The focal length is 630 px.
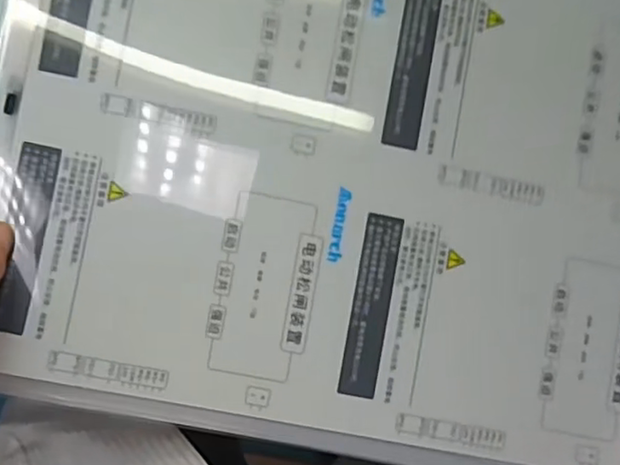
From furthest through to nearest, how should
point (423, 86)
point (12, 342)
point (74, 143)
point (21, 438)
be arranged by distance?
1. point (21, 438)
2. point (423, 86)
3. point (74, 143)
4. point (12, 342)

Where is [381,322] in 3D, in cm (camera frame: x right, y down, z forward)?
(3.7, 4.9, 33.4)

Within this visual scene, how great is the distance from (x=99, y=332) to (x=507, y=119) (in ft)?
0.807

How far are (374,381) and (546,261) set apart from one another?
0.379 ft

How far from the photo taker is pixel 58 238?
1.049ft

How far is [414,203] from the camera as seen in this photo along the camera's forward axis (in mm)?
350

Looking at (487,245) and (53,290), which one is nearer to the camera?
(53,290)

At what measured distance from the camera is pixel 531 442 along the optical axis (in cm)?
33.1

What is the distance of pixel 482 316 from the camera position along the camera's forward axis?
0.343 m

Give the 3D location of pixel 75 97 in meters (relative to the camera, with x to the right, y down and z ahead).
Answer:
(-0.121, -0.067, 0.336)

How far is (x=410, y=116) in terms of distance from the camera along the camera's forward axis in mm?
361

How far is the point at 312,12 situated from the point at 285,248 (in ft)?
0.419

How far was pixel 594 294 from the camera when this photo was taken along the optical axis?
1.167 ft

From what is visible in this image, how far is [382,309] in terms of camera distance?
335mm

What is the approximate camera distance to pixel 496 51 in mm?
376

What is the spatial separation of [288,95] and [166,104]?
0.209ft

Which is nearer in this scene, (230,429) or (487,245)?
(230,429)

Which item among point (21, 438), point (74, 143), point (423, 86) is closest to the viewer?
point (74, 143)

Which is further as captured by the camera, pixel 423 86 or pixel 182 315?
pixel 423 86

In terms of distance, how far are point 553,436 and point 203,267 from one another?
0.207 m

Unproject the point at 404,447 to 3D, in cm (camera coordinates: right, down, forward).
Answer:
(4.9, 11.3, 32.2)

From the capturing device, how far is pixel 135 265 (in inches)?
12.80

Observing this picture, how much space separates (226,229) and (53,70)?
120 mm
